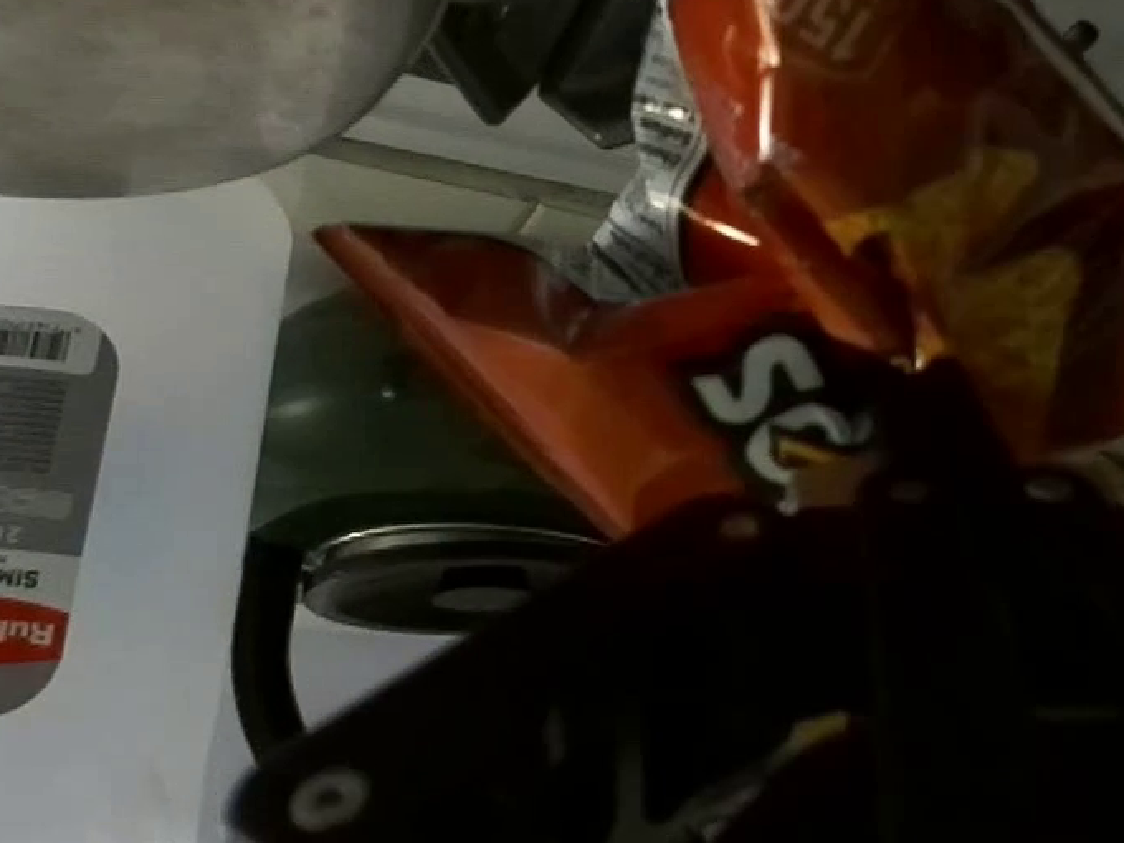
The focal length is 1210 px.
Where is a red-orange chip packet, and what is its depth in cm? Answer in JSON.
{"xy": [938, 169], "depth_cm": 15.3}
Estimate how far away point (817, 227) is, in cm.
15.6
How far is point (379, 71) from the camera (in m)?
0.20
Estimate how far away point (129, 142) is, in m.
0.21
